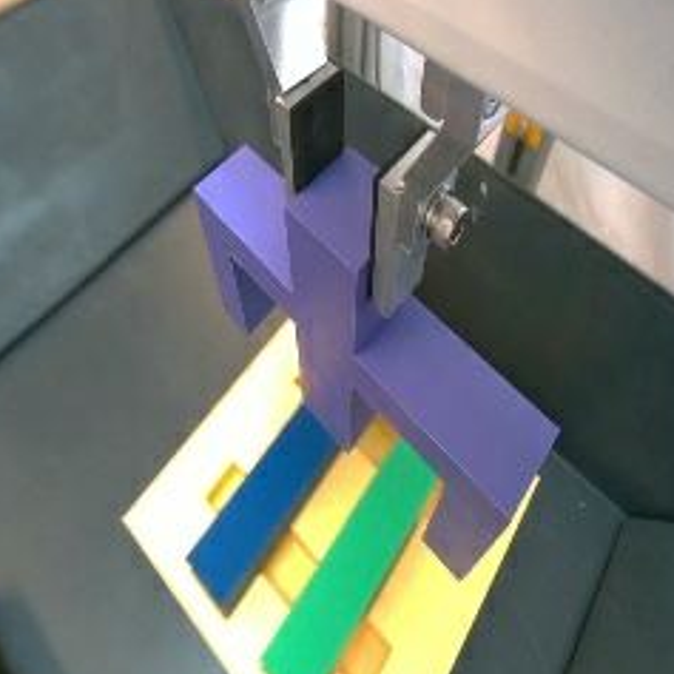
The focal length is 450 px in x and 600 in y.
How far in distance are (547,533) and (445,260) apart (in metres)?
0.203

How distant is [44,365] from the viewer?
44.6 cm

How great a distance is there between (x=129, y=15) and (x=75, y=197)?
0.573 ft

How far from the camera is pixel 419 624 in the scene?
307mm

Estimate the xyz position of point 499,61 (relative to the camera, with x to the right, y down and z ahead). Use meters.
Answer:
(0.025, -0.032, 0.068)

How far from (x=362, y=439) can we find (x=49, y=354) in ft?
1.088

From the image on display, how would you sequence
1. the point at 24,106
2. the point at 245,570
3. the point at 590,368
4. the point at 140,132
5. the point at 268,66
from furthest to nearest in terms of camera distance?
1. the point at 140,132
2. the point at 24,106
3. the point at 590,368
4. the point at 245,570
5. the point at 268,66

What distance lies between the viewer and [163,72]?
53.2 cm

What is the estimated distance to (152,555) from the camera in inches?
12.64

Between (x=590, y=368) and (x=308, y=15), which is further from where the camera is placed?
(x=590, y=368)

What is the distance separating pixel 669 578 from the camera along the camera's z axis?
1.104 ft

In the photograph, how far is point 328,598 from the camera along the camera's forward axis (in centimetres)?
28.8

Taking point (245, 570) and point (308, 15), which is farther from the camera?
point (245, 570)

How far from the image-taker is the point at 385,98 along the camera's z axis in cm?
37.5

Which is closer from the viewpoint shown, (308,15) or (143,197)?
(308,15)

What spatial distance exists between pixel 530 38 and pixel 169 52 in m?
0.574

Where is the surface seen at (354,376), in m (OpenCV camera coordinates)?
(0.006, 0.011, 0.169)

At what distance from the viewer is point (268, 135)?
494mm

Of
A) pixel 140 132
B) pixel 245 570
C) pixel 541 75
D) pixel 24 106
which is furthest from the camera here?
pixel 140 132

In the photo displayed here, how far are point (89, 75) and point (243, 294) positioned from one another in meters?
0.402

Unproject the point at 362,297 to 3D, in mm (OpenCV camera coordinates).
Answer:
(8, -10, 142)

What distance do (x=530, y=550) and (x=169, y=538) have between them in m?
0.298

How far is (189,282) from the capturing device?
1.615 feet
